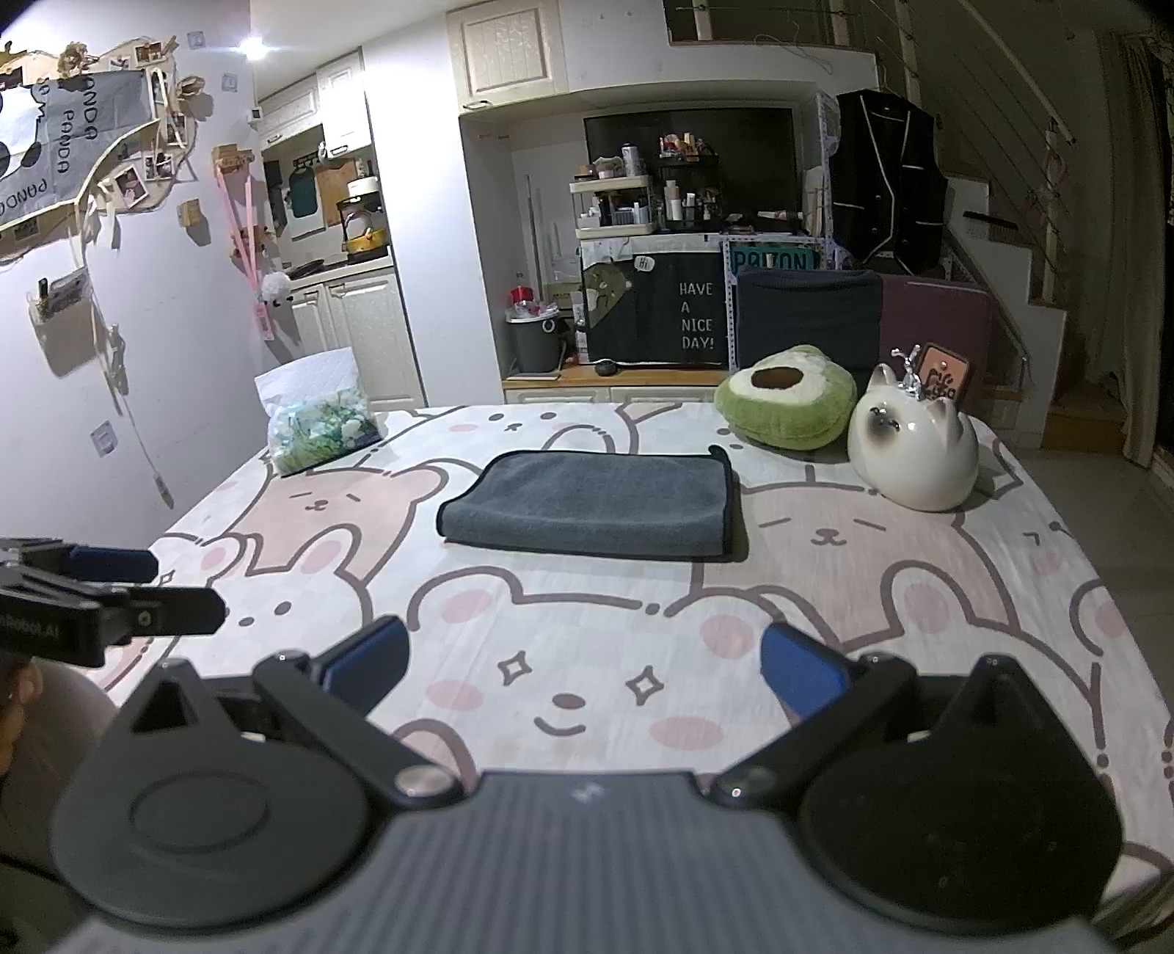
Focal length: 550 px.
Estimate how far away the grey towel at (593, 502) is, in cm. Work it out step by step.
Actual size: about 29.9 cm
Endpoints: (446, 502), (736, 502)
Size in the image = 736 - 446 = 290 px
Depth = focal length * actual size / size in the image = 550 * 29.9 / 290 = 56.7 cm
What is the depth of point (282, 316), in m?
1.204
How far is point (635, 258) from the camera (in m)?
2.106
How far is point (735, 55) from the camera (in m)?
1.443
